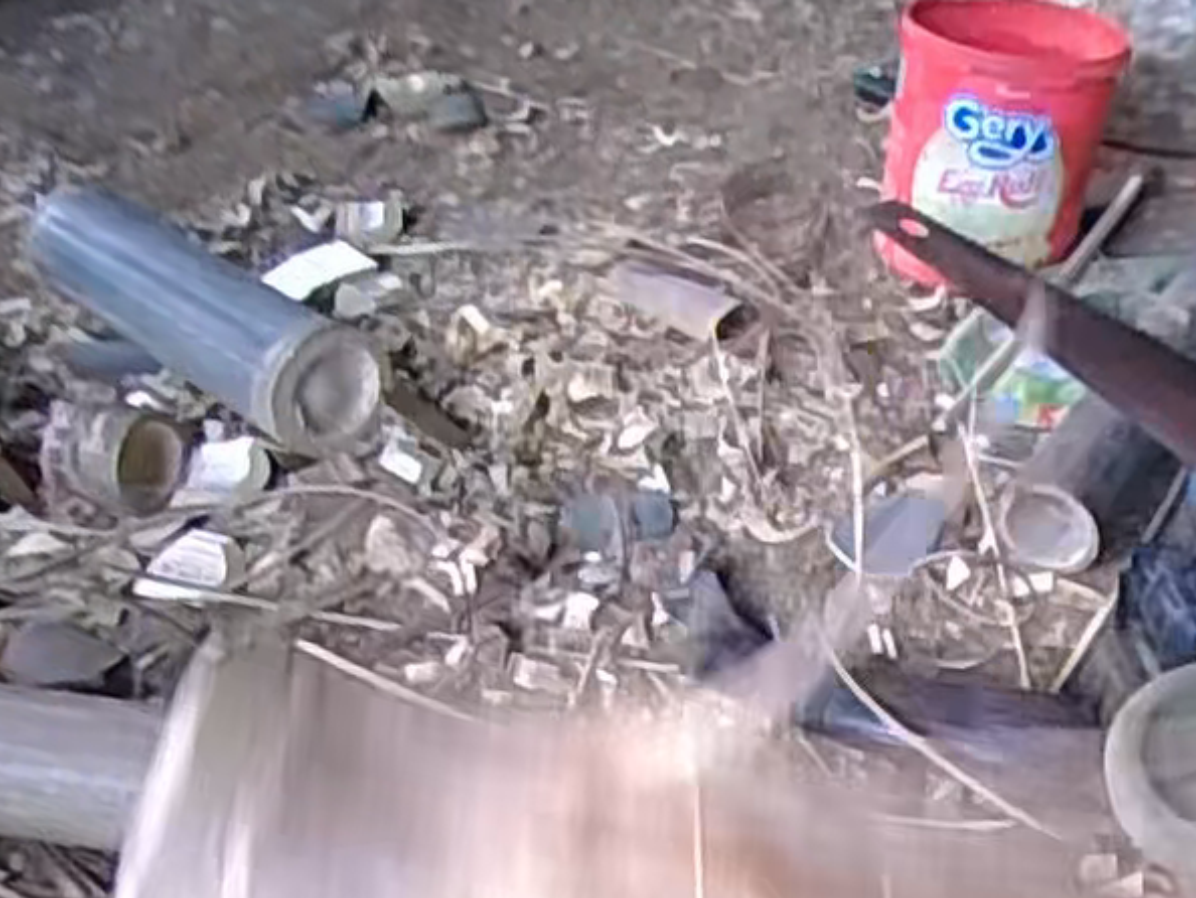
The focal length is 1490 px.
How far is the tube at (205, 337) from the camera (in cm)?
86.0
